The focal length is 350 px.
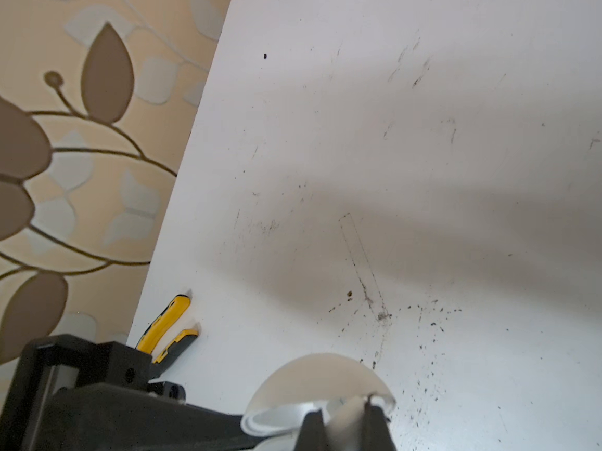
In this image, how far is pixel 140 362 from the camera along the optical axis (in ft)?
0.545

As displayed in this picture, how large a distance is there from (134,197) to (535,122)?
496 millimetres

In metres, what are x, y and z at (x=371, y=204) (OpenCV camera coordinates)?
(0.057, -0.015, 0.268)

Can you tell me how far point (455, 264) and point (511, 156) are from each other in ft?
0.237

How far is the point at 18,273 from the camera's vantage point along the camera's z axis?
45.7 cm

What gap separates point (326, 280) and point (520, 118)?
0.174 meters

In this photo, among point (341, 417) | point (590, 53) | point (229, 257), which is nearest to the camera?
point (341, 417)

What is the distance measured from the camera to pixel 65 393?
127 mm

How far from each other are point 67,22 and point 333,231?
39.8cm

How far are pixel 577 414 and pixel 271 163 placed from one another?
0.980 feet

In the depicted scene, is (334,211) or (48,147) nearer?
(334,211)

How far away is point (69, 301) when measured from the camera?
0.499 metres

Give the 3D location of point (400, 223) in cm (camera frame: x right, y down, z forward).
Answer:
(7.4, -0.1, 24.8)

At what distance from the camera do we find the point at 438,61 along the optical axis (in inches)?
10.03

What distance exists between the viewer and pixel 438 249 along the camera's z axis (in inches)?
8.87

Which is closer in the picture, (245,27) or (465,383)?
(465,383)

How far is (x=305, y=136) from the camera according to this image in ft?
1.098

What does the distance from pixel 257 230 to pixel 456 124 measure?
203mm

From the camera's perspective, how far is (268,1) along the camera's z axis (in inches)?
16.79

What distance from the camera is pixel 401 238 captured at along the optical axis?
0.245 m

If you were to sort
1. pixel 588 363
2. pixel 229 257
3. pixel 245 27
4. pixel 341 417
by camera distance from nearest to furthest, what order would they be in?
1. pixel 341 417
2. pixel 588 363
3. pixel 229 257
4. pixel 245 27

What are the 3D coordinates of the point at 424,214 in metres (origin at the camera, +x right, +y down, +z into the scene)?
(0.088, -0.007, 0.237)
